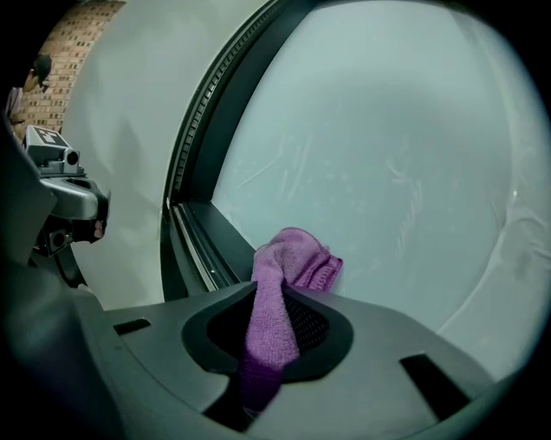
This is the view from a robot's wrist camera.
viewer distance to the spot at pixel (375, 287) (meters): 0.10
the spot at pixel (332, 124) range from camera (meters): 0.12
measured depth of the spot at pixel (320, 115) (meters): 0.13
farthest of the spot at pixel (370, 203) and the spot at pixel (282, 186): spot at pixel (282, 186)
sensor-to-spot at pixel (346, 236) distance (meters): 0.12
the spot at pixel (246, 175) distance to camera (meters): 0.20
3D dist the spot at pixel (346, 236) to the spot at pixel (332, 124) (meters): 0.12
